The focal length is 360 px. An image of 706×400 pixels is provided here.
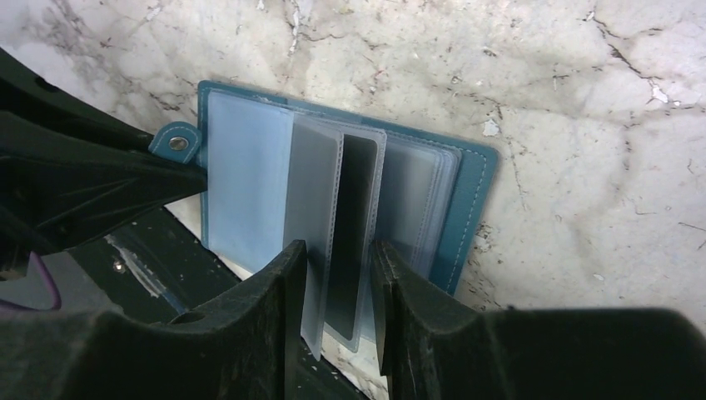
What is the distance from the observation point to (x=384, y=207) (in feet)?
0.509

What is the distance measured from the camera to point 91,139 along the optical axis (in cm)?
17.6

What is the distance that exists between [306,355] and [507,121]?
0.556 ft

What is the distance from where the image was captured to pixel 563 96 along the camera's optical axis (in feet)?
0.404

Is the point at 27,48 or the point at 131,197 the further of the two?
the point at 27,48

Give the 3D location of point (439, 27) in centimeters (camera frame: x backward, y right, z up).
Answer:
(-13.8, 3.2, 6.7)

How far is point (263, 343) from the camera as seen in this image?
0.247 feet

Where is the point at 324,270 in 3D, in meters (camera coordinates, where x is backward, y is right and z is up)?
(-0.159, -0.014, -0.030)

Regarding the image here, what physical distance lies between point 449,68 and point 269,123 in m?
0.089

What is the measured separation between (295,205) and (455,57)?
0.095m

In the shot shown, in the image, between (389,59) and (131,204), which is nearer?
(389,59)

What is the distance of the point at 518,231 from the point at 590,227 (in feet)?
0.079

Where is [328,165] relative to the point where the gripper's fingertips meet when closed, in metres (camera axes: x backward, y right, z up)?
(-0.001, -0.005, 0.034)

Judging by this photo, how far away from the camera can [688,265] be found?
116 mm

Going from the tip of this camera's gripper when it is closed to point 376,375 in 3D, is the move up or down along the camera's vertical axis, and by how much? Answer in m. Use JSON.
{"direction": "down", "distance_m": 0.073}

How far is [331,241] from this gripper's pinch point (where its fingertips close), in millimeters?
9

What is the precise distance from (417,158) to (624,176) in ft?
0.231

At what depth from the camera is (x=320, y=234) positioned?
15.9 cm

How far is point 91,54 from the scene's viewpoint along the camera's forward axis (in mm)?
256

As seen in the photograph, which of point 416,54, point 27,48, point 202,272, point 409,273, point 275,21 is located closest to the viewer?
point 409,273

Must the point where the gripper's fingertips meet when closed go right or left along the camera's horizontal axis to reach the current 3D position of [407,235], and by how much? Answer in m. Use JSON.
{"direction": "right", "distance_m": 0.029}

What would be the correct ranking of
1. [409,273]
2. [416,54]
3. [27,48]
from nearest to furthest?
[409,273] → [416,54] → [27,48]

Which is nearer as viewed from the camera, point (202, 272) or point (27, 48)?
point (202, 272)

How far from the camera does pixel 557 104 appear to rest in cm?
12.4

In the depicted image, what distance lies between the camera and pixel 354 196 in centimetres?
14.9

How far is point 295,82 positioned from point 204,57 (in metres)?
0.066

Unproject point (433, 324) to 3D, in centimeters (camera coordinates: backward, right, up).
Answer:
(-6.4, 1.4, -2.2)
